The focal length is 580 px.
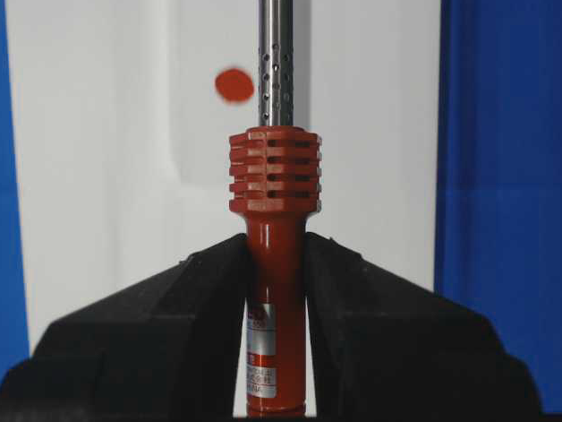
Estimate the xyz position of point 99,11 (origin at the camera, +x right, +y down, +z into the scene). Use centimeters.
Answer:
(-9.2, -10.2, 29.7)

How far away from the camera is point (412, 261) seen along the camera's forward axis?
0.331m

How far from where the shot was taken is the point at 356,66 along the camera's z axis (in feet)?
1.039

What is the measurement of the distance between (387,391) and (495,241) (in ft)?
0.958

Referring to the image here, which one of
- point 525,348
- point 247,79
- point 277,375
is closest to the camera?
point 277,375

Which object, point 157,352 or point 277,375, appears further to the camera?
point 277,375

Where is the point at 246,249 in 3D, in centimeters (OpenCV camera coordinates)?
(-0.9, 1.0, 15.3)

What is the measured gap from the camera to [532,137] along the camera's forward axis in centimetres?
33.6

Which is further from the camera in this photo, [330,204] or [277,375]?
[330,204]

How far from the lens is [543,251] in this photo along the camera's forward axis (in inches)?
13.57

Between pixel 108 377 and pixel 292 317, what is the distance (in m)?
0.085

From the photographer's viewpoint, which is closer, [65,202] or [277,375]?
[277,375]

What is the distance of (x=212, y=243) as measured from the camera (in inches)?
12.44

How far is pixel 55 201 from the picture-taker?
304mm

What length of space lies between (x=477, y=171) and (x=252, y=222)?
0.715 feet

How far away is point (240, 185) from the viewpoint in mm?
154

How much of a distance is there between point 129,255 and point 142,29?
11.9 cm

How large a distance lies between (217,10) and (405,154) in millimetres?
127

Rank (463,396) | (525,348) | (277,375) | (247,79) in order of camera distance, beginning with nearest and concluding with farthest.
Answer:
(463,396) < (277,375) < (247,79) < (525,348)

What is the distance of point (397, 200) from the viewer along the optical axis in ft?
1.071

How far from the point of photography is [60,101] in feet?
0.984

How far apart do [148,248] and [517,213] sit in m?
0.212

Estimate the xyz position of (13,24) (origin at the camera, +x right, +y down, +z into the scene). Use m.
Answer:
(-0.135, -0.094, 0.294)
